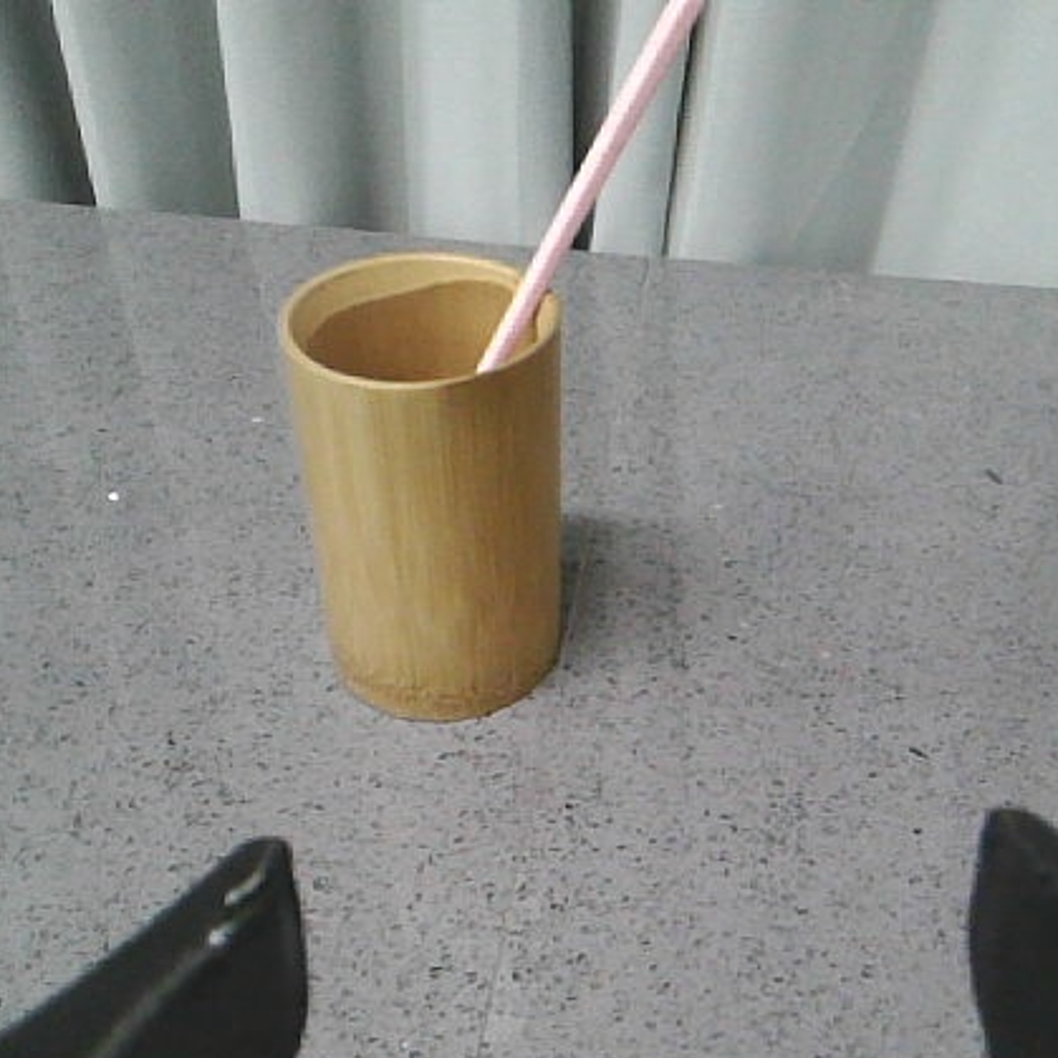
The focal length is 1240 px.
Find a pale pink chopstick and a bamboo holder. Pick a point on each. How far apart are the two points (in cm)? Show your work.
Pale pink chopstick: at (576, 195), depth ≈ 35.9 cm
Bamboo holder: at (425, 455), depth ≈ 33.9 cm
Difference in the image plane ≈ 8.7 cm
Depth difference = 35.9 − 33.9 = 2.0 cm
Straight-line distance = √(difference in the image plane² + depth difference²) = √(8.7² + 2.0²) = 8.9 cm
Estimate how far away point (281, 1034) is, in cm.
10.6
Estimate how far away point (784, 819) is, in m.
0.385
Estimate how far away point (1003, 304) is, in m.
0.666
